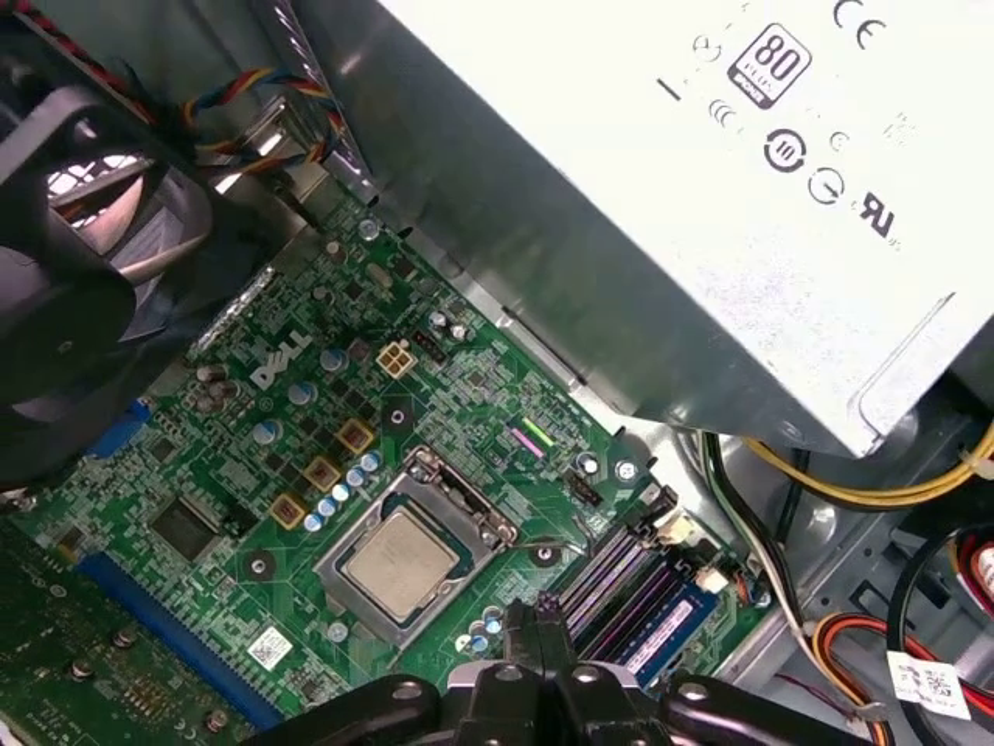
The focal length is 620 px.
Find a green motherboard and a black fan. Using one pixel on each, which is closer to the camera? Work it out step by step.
Green motherboard: at (353, 420), depth: about 22.2 cm
Black fan: at (109, 296), depth: about 13.1 cm
Comparison: 13.1 < 22.2
Answer: black fan
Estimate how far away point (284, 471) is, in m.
0.229
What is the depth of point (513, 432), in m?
0.234
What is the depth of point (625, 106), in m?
0.093
